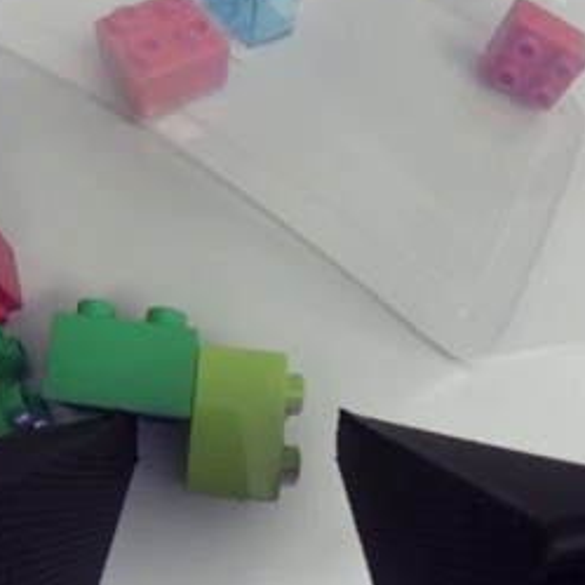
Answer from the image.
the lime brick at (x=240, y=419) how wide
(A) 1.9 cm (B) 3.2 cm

A

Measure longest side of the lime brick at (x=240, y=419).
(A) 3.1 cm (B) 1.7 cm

A

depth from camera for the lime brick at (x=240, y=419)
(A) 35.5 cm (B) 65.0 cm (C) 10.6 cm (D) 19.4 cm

C

